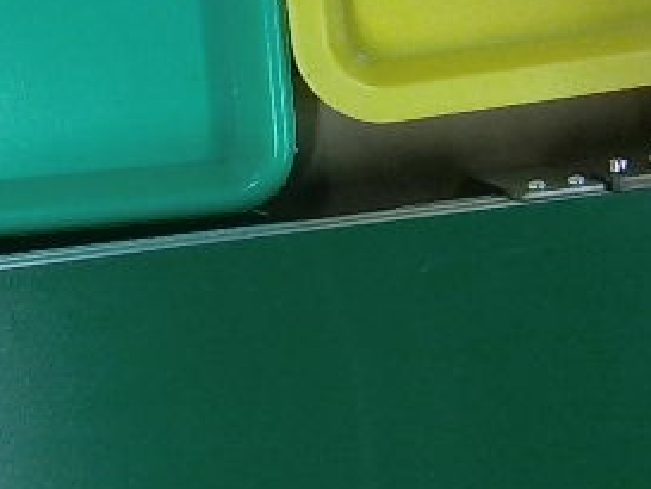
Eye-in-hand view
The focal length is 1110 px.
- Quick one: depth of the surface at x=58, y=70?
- roughly 17.8 inches
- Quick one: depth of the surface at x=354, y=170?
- roughly 18.8 inches
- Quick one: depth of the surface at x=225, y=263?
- roughly 16.0 inches
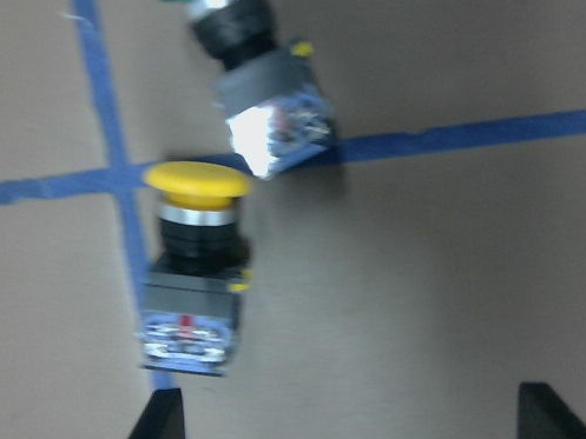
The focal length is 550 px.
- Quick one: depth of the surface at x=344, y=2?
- roughly 8.1 inches
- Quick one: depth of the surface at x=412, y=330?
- roughly 9.0 inches
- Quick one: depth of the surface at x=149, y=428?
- roughly 4.9 inches
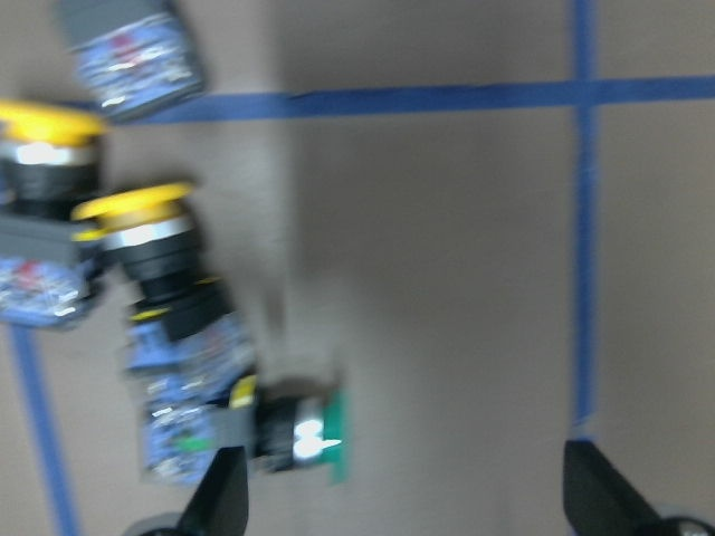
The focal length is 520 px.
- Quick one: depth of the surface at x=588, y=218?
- roughly 9.0 inches
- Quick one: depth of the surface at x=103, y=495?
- roughly 9.0 inches
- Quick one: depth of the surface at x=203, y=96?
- roughly 7.8 inches
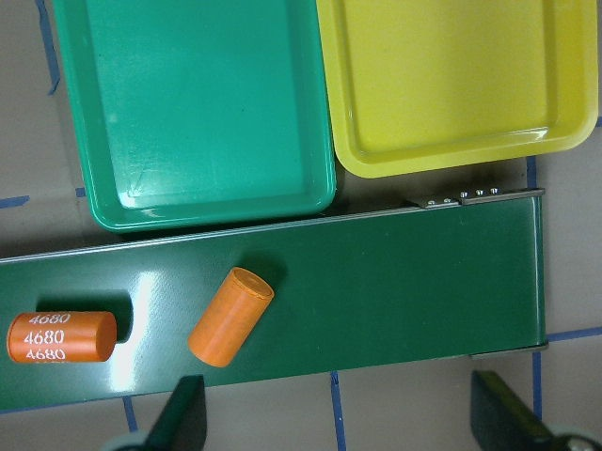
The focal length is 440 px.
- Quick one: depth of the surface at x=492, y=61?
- roughly 17.6 inches
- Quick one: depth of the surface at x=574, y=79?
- roughly 16.9 inches
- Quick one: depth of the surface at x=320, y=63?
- roughly 16.6 inches
